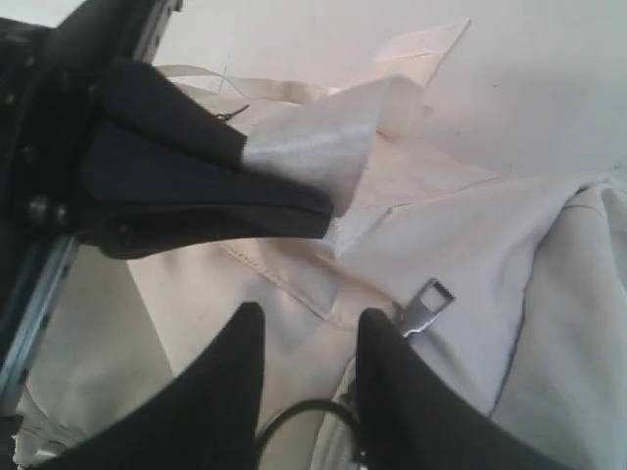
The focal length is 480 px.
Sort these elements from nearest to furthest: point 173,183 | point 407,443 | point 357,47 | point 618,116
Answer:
1. point 407,443
2. point 173,183
3. point 618,116
4. point 357,47

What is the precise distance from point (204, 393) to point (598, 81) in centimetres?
35.1

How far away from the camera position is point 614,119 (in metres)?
0.32

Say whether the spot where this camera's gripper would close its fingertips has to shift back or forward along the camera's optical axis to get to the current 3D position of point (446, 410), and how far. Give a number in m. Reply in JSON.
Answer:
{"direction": "back", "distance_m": 0.045}

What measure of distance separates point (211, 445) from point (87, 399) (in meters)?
0.34

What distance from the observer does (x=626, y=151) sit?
0.32m

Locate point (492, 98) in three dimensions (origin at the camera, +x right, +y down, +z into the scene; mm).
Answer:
(136, -87, 367)

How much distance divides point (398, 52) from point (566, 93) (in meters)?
0.14

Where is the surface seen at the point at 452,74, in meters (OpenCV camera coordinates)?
(0.111, -0.110, 0.385)

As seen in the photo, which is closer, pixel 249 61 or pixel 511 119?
pixel 511 119

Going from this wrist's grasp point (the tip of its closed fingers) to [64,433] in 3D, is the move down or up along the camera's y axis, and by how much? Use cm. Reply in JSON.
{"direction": "down", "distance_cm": 12.8}

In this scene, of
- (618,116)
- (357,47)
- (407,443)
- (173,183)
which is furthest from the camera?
(357,47)

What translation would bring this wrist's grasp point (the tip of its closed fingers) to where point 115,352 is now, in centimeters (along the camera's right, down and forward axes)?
(-14.6, 7.1, 24.0)

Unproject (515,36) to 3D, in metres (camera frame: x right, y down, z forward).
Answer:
(0.152, -0.132, 0.364)

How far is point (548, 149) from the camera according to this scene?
342 mm

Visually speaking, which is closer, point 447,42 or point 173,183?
point 173,183

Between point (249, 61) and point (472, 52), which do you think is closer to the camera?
point (472, 52)

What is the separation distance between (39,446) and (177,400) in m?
0.38

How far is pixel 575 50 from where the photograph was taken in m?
0.34

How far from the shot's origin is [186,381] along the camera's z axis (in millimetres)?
81

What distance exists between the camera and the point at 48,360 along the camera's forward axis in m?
0.36

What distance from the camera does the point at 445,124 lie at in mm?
383

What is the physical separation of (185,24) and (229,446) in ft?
1.86

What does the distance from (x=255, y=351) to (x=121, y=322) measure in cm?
29.8

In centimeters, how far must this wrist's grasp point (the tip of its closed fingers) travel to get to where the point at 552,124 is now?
29.5

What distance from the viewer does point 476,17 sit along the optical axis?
38.1cm

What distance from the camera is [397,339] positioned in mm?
100
